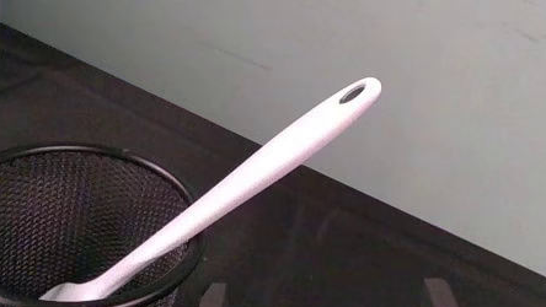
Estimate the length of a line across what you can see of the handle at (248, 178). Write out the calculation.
Actual size ≈ 13.2 cm
Edge pixels: (97, 292), (379, 81)
Apparent size = √((379 - 97)² + (292 - 81)²) = 352 px
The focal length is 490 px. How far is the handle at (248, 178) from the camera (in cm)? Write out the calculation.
Distance = focal length × actual size / apparent size = 490 × 13.2 / 352 = 18.4 cm
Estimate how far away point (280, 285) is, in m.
0.315
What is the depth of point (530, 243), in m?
0.731
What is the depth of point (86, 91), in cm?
42.6
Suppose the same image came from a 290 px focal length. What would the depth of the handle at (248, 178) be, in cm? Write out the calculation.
Distance = focal length × actual size / apparent size = 290 × 13.2 / 352 = 10.9 cm
